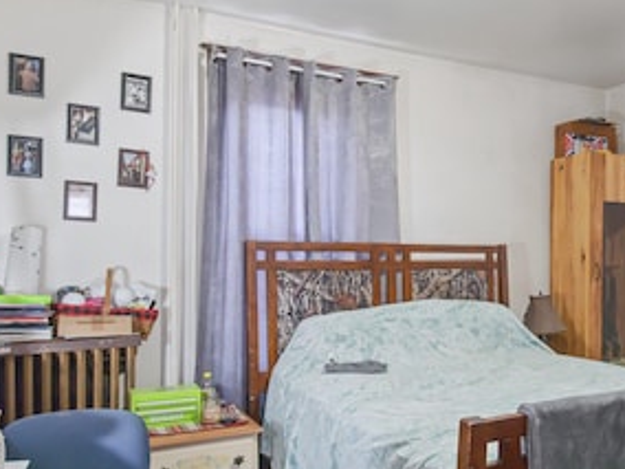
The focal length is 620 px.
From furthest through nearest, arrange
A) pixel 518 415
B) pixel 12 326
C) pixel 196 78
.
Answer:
pixel 196 78
pixel 12 326
pixel 518 415

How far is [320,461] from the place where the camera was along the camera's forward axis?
7.16 feet

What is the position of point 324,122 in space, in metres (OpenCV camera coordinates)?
(0.10, -0.61, 3.58)

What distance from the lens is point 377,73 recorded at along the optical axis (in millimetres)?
3680

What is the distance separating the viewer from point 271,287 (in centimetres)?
328

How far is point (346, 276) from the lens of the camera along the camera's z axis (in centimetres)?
343

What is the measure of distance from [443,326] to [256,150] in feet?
4.41

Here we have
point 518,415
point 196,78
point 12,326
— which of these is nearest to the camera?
point 518,415

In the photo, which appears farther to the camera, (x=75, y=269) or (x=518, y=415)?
(x=75, y=269)

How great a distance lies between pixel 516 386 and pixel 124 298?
1.83 metres

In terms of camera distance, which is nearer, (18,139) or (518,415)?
(518,415)

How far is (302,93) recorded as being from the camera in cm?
354

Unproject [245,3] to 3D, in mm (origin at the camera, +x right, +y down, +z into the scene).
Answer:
(-282, -1115, 3304)

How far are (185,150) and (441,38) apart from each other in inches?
59.3

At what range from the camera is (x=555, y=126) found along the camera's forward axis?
4.08 m

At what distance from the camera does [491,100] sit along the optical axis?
396 cm

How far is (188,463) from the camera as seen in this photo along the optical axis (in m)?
2.67

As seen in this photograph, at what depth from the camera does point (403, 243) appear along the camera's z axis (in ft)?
12.0

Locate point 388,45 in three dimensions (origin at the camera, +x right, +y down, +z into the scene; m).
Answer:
(0.47, -1.09, 3.70)

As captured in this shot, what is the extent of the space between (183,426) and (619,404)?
196 centimetres

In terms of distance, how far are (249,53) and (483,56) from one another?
137 cm

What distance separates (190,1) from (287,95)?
607 millimetres
